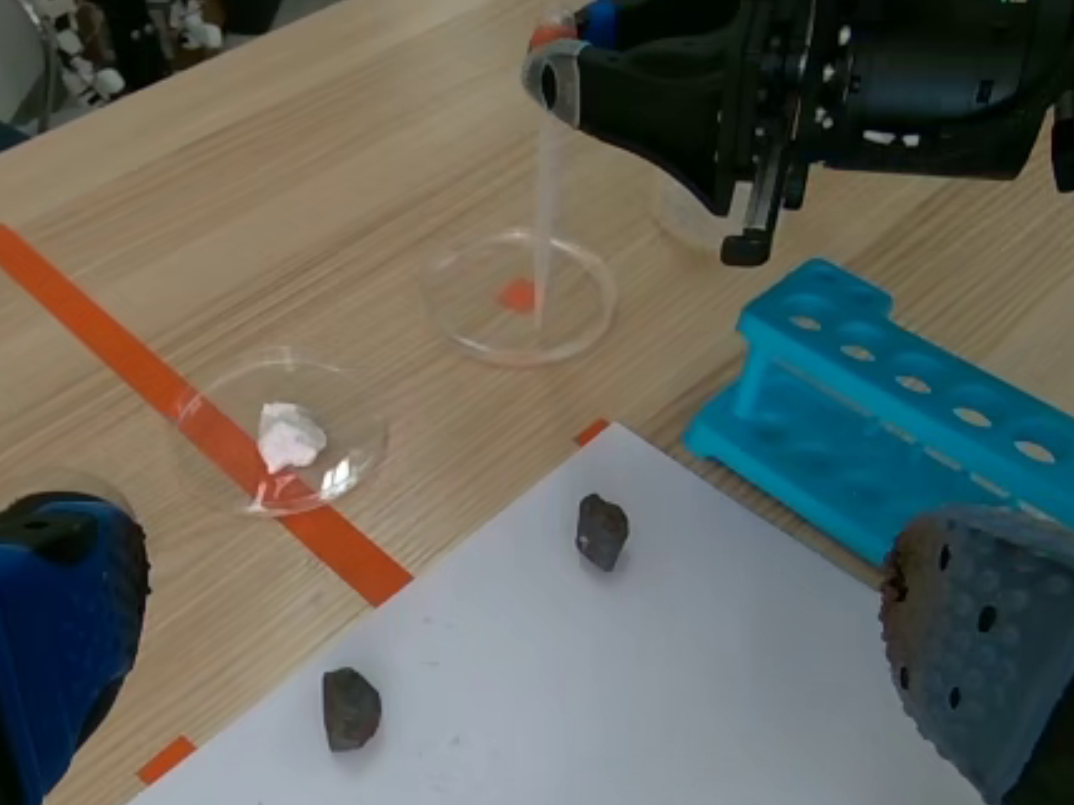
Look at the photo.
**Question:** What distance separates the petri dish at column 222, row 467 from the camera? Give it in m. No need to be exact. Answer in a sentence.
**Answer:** Relative to the camera, the petri dish at column 222, row 467 sits at a depth of 0.41 meters.

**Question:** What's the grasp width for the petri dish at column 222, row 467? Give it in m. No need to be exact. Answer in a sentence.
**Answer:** The real width of the petri dish at column 222, row 467 is roughly 0.09 meters.

